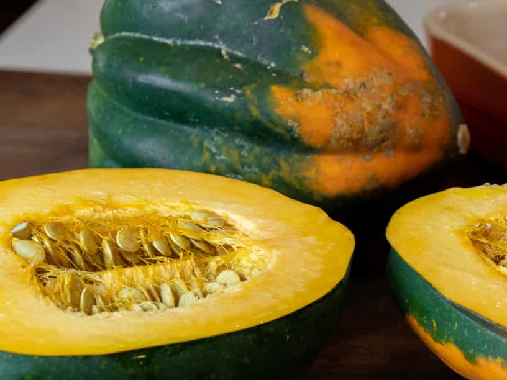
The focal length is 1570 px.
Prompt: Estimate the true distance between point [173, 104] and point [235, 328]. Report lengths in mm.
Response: 147 mm.

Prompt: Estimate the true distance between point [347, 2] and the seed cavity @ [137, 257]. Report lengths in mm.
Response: 141 mm.

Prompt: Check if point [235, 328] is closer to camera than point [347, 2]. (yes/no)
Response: Yes.

